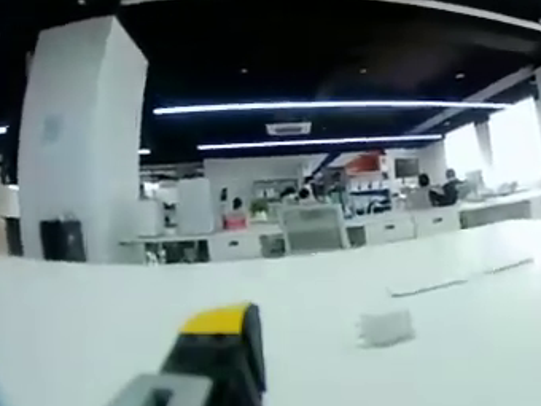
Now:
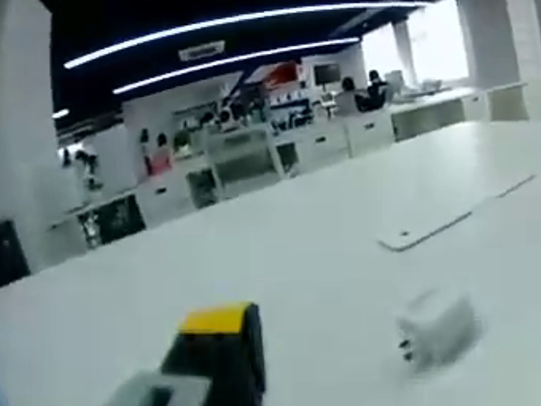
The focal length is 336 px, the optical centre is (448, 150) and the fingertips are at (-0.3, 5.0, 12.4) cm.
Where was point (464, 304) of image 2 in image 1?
[406, 314]
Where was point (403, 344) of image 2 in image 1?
[362, 331]
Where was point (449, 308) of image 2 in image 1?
[394, 312]
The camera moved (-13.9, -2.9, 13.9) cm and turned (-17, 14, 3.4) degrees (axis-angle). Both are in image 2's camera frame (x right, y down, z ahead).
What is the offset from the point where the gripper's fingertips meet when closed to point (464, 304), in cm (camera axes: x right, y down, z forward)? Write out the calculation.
Same point in image 1: (406, 314)
Lens distortion: large, but it has little effect on this depth
Without the rotation = (406, 314) rotated by (17, -14, -3.4) degrees = (333, 213)
Shift in x = 333 − 464 = -131 px
Pixels from centre = 333 − 448 = -115 px
Depth = (focal length × move right − pixels from centre × move ahead) ÷ shift = (336 × (-13.9) − (-115) × 13.9) ÷ (-131) = (-4670.4 − (-1598.5)) ÷ (-131) = -3071.9 ÷ (-131) = 23.4 cm
Right of the camera ≈ 1.2 cm
Down from the camera ≈ 11.5 cm
From the fingertips = (right, down, depth) − fingertips = (1.2, 11.5, 23.4) − (-0.3, 5.0, 12.4) = (1.5, 6.5, 11.0) cm
Is that point where the fingertips would close? no
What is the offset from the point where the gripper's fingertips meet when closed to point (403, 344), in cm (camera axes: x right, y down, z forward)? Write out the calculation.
Same point in image 1: (362, 331)
Lens distortion: large, but it has little effect on this depth
Without the rotation = (362, 331) rotated by (17, -14, -3.4) degrees = (290, 234)
Shift in x = 290 − 403 = -113 px
Pixels from centre = 290 − 448 = -158 px
Depth = (focal length × move right − pixels from centre × move ahead) ÷ shift = (336 × (-13.9) − (-158) × 13.9) ÷ (-113) = (-4670.4 − (-2196.2)) ÷ (-113) = -2474.2 ÷ (-113) = 21.9 cm
Right of the camera ≈ -3.3 cm
Down from the camera ≈ 14.4 cm
From the fingertips = (right, down, depth) − fingertips = (-3.3, 14.4, 21.9) − (-0.3, 5.0, 12.4) = (-3.0, 9.4, 9.5) cm
Is that point where the fingertips would close? no
